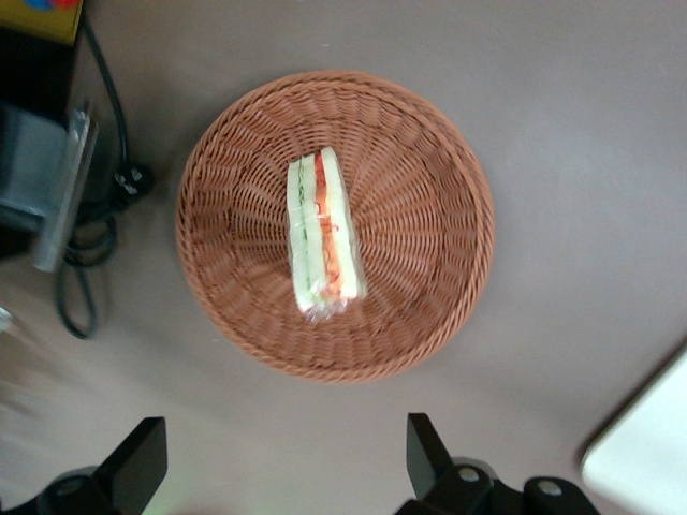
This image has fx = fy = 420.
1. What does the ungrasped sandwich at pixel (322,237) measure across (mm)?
53
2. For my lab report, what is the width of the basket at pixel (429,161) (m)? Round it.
0.29
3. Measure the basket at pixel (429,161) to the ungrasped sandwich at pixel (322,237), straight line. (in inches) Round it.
5
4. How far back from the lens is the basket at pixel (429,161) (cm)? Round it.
38
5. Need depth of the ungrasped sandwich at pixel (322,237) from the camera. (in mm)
334
